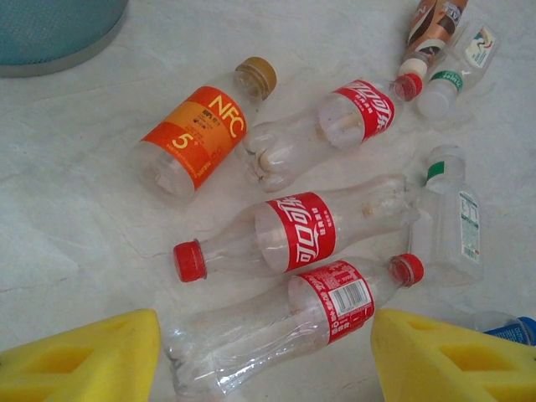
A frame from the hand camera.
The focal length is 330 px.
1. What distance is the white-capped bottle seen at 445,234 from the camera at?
Roughly 0.318 m from the viewpoint.
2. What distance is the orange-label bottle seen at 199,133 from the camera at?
Roughly 0.250 m from the viewpoint.
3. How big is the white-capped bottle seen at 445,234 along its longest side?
around 0.163 m
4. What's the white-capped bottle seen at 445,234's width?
Probably around 0.060 m.
